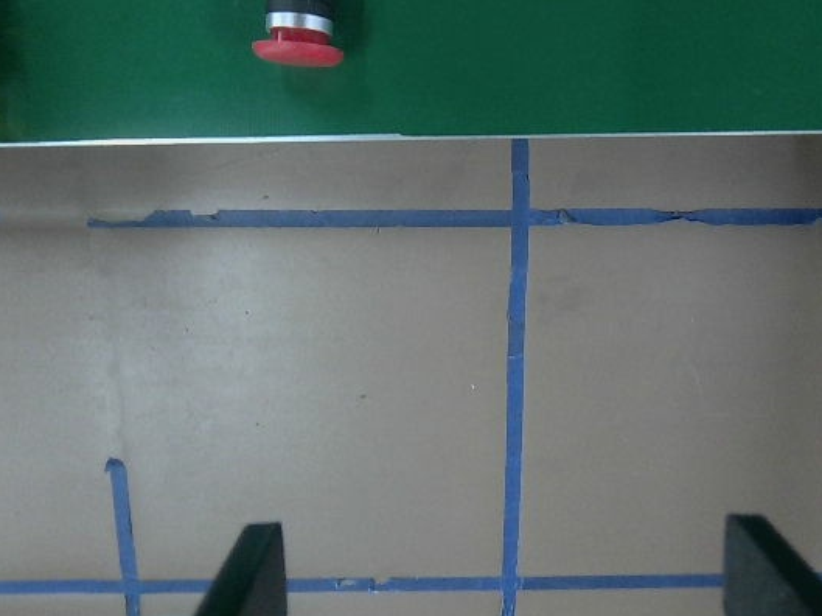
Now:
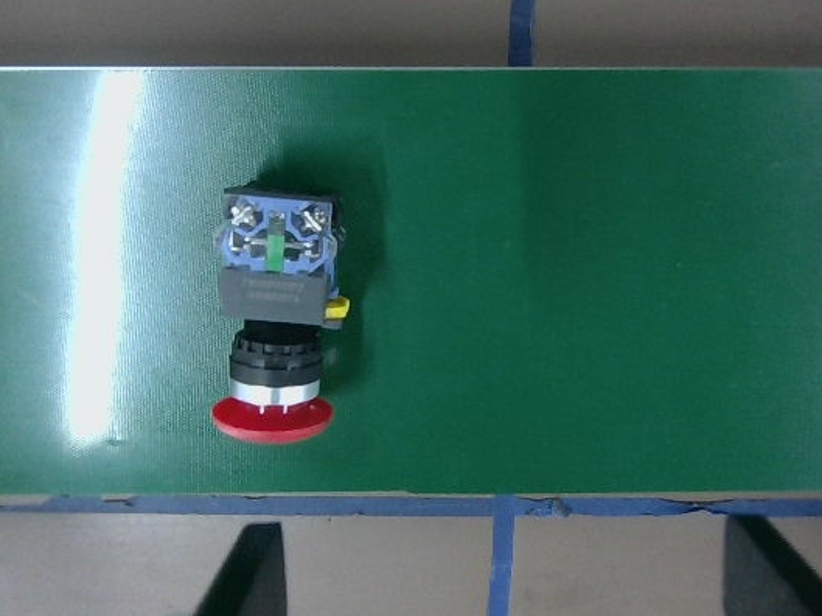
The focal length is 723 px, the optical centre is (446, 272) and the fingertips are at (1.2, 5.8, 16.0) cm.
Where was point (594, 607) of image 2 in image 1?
[596, 308]
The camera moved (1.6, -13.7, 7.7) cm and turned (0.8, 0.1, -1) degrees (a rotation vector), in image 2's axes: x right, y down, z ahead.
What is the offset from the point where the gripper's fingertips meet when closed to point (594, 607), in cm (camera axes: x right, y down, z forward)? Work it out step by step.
In image 1: (596, 308)
Lens distortion: small
Corrected for the turn = (596, 308) rotated by (-0.8, -0.1, 1) degrees = (594, 321)
Shift in y = 321 - 607 = -286 px
Pixels from centre = 321 - 272 = 49 px
Depth = (focal length · move down - pixels from centre · move ahead) / shift = (723 · (-13.7) - 49 · 7.7) / (-286) = (-9905.1 - 377.3) / (-286) = -10282.4 / (-286) = 36.0 cm
Right of the camera = (x - centre x) · depth / focal length = (594 - 446) · 36.0 / 723 = 7.4 cm
Down from the camera = (y - centre y) · depth / focal length = (607 - 272) · 36.0 / 723 = 16.7 cm
From the fingertips = (right, down, depth) - fingertips = (7.4, 16.7, 36.0) - (1.2, 5.8, 16.0) = (6.2, 10.9, 20.0) cm
Between the fingers? no
